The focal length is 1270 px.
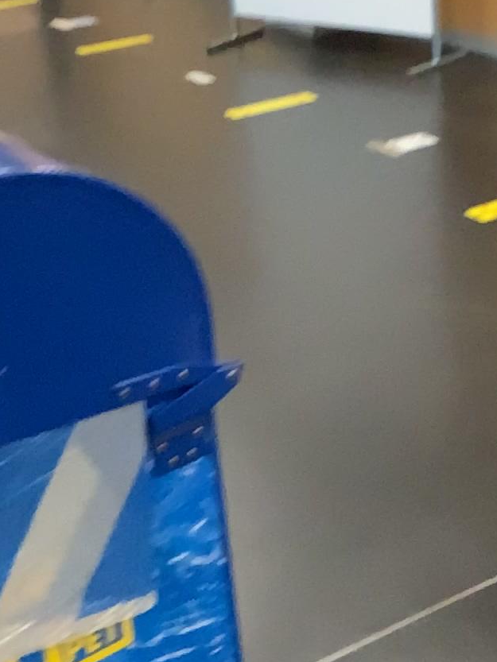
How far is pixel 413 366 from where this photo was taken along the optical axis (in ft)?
9.88

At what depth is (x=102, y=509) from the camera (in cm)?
116

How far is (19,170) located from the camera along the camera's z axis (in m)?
1.07

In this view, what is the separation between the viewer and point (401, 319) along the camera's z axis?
10.7 feet

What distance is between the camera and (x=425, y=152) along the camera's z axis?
14.1 ft

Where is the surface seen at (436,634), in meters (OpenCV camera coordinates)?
(0.32, 0.51, 2.15)

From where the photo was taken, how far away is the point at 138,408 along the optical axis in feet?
3.77

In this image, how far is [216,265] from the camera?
3.70 meters

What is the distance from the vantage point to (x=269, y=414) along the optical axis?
112 inches

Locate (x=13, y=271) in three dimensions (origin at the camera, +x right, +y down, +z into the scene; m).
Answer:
(-0.18, -0.05, 1.01)

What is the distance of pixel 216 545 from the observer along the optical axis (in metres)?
1.26
